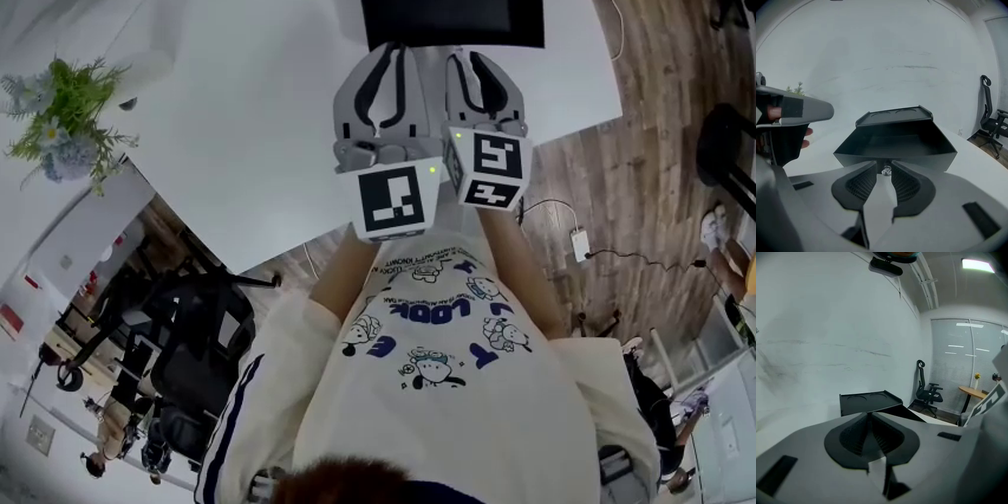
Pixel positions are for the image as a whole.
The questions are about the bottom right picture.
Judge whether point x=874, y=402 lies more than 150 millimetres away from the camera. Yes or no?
yes
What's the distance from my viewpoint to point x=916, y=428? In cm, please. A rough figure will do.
Around 7 centimetres.
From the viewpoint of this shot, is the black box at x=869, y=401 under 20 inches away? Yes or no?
yes
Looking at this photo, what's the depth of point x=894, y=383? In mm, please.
906 millimetres or so.
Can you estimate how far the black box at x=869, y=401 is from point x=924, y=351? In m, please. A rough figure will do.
approx 2.25 metres
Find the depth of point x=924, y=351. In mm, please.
Somewhere near 1955 millimetres.
